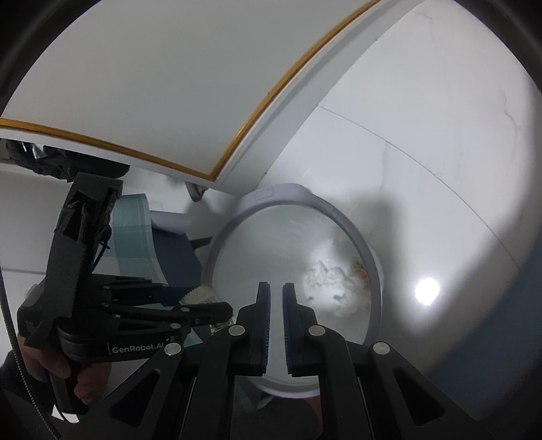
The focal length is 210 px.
Estimate the distance from the camera to the surface at <137, 125>. Round it.

23 centimetres.

Which has the larger distance to the camera, the surface at <426, 144> or the surface at <267, 114>?

The surface at <267, 114>.

Determine whether the surface at <368, 105> or the surface at <128, 184> is closer to the camera.

The surface at <368, 105>.

Find the distance between the surface at <252, 150> and the camera. Round it.

41 centimetres.

depth of the surface at <290, 90>
Round it.

34 centimetres.

